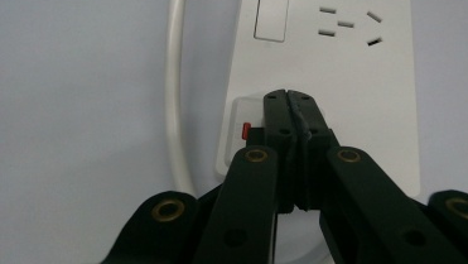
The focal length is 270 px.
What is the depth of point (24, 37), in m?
0.139
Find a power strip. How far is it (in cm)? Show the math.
Position in the image: (353, 75)
Endpoints: (232, 58), (414, 79)
Span in pixels = √((414 - 232)² + (79 - 58)²) = 183 px
Real span ≈ 8.4 cm
Distance from the camera = focal length · real span / span in pixels = 270 · 8.4 / 183 = 12.4 cm
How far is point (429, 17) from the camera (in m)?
0.167
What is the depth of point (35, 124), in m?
0.128
